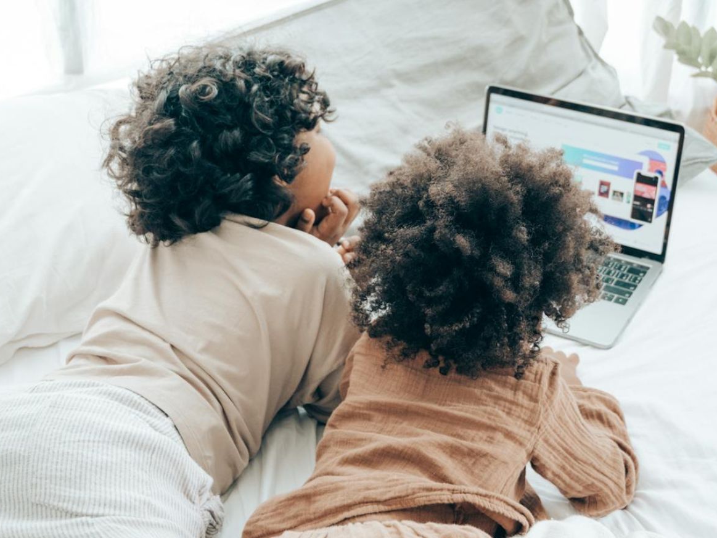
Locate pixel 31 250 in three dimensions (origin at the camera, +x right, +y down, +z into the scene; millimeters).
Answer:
(-522, -29, 1308)

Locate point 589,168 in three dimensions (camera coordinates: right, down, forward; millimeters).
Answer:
(418, -181, 1497)

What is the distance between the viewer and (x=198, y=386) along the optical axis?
1.00 metres

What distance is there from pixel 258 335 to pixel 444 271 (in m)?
0.28

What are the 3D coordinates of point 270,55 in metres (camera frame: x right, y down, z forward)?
(-0.12, -0.30, 1.14)

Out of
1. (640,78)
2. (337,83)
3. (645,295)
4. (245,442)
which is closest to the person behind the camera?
(245,442)

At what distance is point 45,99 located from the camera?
1474 mm

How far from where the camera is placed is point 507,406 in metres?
0.90

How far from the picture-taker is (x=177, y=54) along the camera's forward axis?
3.88 feet

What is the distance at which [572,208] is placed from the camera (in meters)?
0.89

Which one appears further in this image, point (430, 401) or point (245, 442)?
point (245, 442)

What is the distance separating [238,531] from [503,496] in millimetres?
341

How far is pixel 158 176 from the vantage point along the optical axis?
1.04 meters

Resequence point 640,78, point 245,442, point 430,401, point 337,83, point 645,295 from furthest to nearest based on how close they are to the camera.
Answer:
point 640,78 > point 337,83 > point 645,295 > point 245,442 > point 430,401

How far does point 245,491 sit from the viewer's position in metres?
1.06

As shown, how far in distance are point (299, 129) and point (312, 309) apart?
0.82 ft

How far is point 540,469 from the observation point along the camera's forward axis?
3.02 feet

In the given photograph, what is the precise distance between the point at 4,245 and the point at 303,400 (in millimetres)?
554

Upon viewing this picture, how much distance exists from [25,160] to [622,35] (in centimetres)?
151

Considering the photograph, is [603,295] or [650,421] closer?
[650,421]

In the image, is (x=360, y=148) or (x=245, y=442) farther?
(x=360, y=148)

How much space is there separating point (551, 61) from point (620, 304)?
0.64 m

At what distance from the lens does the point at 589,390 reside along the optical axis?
1.14 metres
